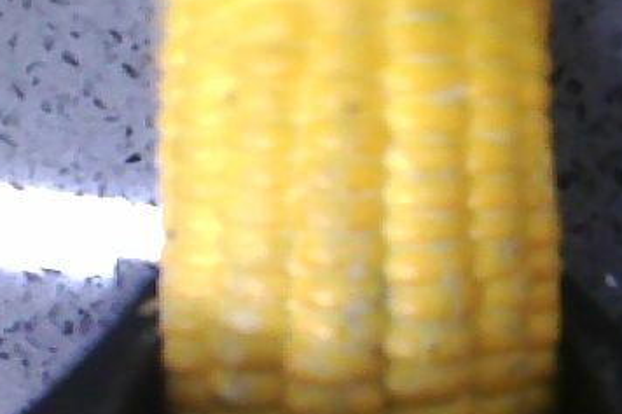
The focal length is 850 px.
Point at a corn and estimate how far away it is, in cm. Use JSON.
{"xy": [360, 275], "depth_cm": 8.1}
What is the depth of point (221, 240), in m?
0.084
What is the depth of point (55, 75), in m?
0.134
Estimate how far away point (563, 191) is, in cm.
12.7
